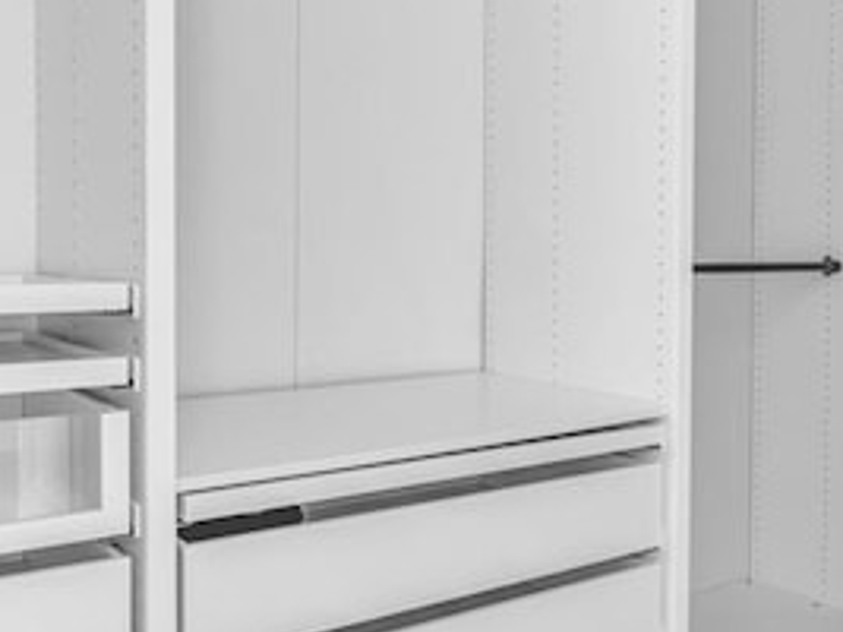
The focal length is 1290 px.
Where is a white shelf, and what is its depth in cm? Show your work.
Location: (380, 425)
Edge pixels: (178, 443), (651, 406)
Size in pixels = √((651 − 178)² + (443 − 406)²) = 474 px
True size ≈ 78.2 cm
Depth = focal length × true size ÷ size in pixels = 1290 × 78.2 ÷ 474 = 212.8 cm
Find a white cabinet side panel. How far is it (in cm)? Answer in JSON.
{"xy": [813, 225], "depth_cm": 314.4}
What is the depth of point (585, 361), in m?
2.464
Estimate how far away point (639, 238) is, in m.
2.354
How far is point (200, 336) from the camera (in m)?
2.334
